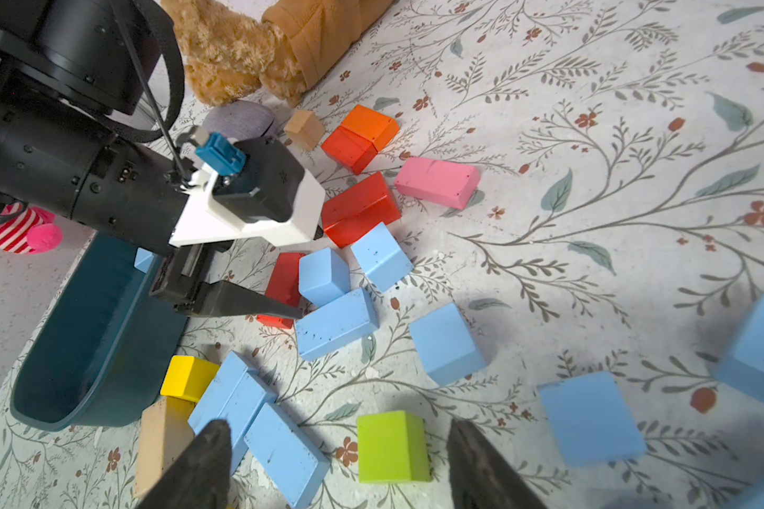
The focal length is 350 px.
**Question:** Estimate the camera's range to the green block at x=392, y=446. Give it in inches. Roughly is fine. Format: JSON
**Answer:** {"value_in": 7}

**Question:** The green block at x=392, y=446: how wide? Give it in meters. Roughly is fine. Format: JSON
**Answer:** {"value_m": 0.04}

